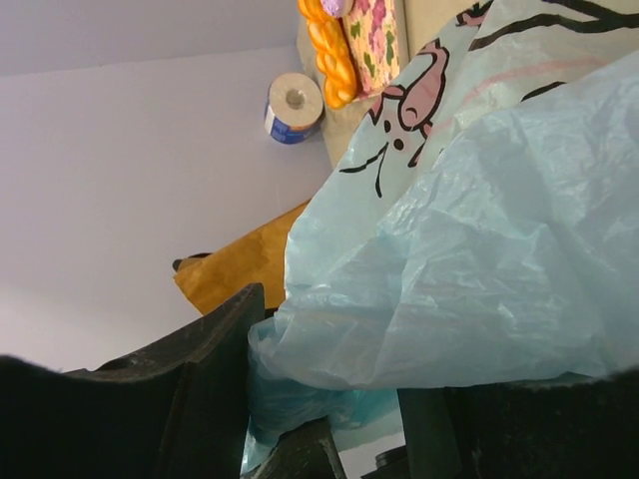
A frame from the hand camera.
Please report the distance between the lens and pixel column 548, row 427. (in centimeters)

Estimated at 4.6 cm.

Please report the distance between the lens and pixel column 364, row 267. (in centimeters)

Estimated at 9.7 cm.

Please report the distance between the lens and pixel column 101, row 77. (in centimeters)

Estimated at 76.1 cm.

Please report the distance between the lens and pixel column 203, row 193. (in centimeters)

Estimated at 76.7 cm.

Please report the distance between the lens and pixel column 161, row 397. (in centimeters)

Estimated at 5.7 cm.

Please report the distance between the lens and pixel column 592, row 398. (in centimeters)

Estimated at 3.8 cm.

